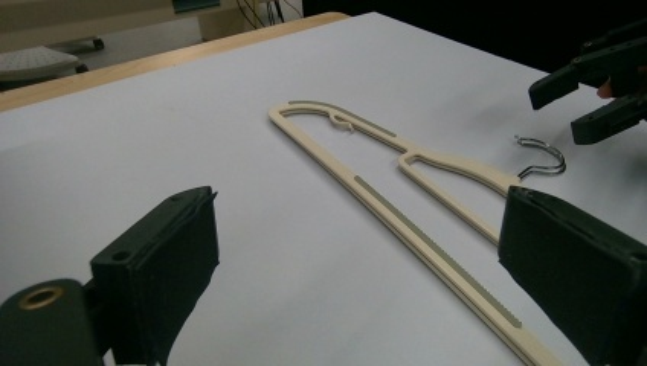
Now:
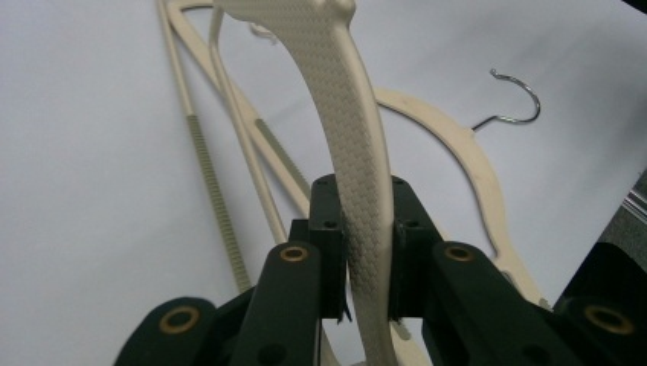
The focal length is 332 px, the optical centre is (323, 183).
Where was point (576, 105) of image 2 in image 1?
[592, 159]
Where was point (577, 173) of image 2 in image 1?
[611, 205]
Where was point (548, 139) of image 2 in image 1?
[578, 183]
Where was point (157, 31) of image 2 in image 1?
[269, 128]
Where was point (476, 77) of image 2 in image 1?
[507, 144]
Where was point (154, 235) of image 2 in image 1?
[298, 258]
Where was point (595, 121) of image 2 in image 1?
[612, 169]
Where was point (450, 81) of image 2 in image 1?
[489, 148]
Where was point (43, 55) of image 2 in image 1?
[196, 147]
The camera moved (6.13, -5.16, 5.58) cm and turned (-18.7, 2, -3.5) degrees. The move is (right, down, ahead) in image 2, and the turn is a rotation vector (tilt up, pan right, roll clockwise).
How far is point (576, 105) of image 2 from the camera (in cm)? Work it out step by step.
Match in image 1: (592, 159)
Lens distortion: small
Without the rotation = (592, 159) rotated by (18.7, -2, 3.5) degrees = (596, 63)
Shift in y = 63 - 105 = -42 px
Pixels from centre = 63 - 183 = -120 px
Depth = (focal length × move down - pixels from centre × move ahead) / shift = (332 × (-5.16) - (-120) × 5.58) / (-42) = (-1713.12 - (-669.6)) / (-42) = -1043.52 / (-42) = 24.8 cm
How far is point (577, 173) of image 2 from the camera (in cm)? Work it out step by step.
Match in image 1: (611, 205)
Lens distortion: small
Without the rotation = (611, 205) rotated by (18.7, -2, 3.5) degrees = (599, 113)
Shift in y = 113 - 173 = -60 px
Pixels from centre = 113 - 183 = -70 px
Depth = (focal length × move down - pixels from centre × move ahead) / shift = (332 × (-5.16) - (-70) × 5.58) / (-60) = (-1713.12 - (-390.6)) / (-60) = -1322.52 / (-60) = 22.0 cm
